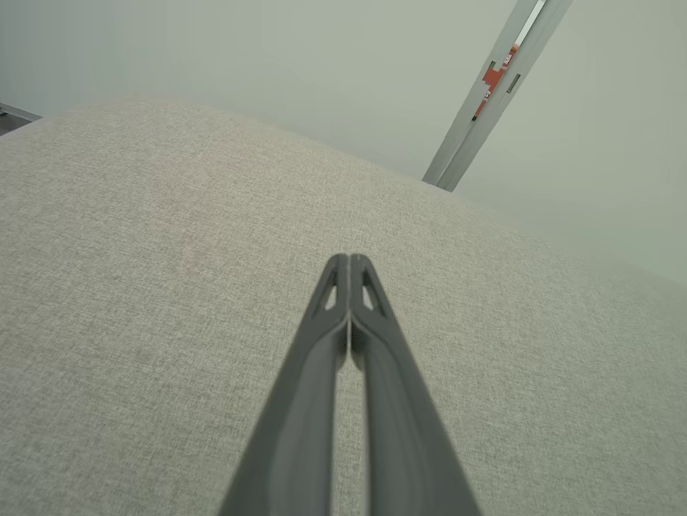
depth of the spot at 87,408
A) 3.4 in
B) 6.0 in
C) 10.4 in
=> B
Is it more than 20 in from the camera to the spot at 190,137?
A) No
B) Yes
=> A
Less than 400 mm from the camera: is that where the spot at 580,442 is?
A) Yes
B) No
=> A
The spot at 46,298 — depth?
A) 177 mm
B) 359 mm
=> A
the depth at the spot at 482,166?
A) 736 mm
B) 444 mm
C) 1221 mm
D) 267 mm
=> A
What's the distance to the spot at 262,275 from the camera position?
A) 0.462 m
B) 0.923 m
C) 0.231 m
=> C
